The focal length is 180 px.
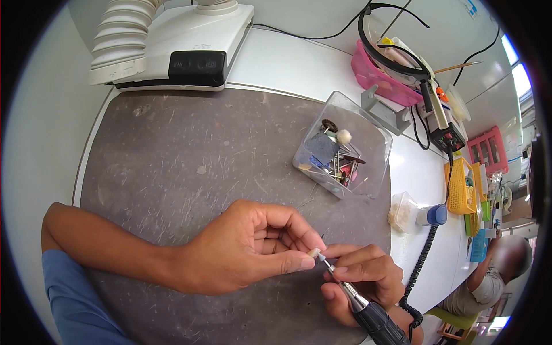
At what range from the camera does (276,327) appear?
0.542 ft

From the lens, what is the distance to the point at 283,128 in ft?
0.729

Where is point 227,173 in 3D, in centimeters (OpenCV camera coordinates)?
(-5.3, -0.7, 19.6)

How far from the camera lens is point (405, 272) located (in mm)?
217

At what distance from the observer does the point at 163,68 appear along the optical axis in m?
0.157

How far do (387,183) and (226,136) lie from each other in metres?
0.243

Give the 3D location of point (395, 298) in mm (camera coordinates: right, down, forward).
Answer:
(109, 106, 102)

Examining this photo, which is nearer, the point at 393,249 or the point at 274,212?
the point at 274,212

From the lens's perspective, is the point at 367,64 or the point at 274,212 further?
the point at 367,64

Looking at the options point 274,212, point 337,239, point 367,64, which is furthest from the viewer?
point 367,64

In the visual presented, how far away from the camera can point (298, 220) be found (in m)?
0.144

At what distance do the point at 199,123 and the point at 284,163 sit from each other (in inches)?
4.74

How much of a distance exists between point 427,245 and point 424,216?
0.260 ft

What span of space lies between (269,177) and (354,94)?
22.1cm

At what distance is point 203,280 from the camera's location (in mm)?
105

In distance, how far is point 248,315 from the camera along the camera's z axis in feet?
0.537

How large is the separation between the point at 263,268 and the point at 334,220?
0.121 m

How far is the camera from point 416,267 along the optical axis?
8.52 inches

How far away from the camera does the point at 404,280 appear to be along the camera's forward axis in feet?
0.697

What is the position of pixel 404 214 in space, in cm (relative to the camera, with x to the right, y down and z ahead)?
(21.5, 5.6, 22.8)

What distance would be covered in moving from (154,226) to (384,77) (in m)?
0.408

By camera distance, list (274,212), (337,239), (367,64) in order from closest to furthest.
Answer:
1. (274,212)
2. (337,239)
3. (367,64)
